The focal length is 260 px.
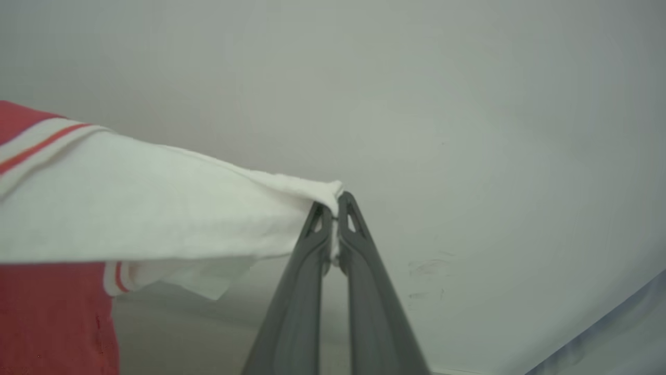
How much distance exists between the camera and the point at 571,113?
0.387m

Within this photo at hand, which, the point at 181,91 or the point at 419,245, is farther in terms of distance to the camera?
the point at 419,245

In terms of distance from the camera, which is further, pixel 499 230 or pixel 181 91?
pixel 499 230

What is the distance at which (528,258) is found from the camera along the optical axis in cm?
53.6

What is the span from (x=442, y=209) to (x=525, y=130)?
0.616 ft

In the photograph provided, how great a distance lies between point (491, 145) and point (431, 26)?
21.3 cm

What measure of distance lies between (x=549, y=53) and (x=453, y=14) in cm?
15.4

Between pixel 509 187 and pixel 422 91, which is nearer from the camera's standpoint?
pixel 422 91

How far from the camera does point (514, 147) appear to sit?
1.374ft

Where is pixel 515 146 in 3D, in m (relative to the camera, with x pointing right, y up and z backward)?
(0.307, 0.062, -0.419)

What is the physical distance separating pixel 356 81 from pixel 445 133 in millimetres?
168

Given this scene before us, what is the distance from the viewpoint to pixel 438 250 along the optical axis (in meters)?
0.528

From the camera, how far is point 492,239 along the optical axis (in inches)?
20.19

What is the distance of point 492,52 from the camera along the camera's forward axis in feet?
1.158

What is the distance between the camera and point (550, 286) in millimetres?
577

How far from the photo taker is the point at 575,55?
1.142ft

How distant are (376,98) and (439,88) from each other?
3.69 inches

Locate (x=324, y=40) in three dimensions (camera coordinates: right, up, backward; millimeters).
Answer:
(-11, 200, -353)

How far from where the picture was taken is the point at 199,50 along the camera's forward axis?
1.183 ft

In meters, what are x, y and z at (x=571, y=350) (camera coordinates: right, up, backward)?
(0.681, -0.478, -0.679)

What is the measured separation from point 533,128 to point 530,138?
16mm
